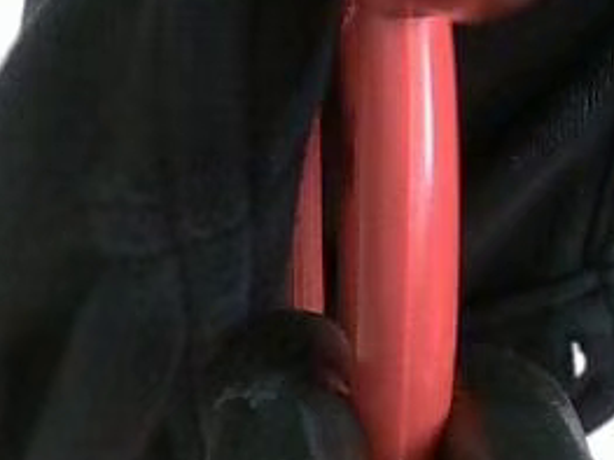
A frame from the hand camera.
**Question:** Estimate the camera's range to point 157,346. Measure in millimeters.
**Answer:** 124 millimeters

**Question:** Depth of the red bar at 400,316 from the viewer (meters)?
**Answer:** 0.073 meters

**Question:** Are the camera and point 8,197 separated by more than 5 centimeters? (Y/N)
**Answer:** Y

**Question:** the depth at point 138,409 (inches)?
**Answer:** 5.3 inches

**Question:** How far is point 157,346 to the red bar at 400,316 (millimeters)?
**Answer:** 58 millimeters

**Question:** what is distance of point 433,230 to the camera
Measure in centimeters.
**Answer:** 7.3 centimeters

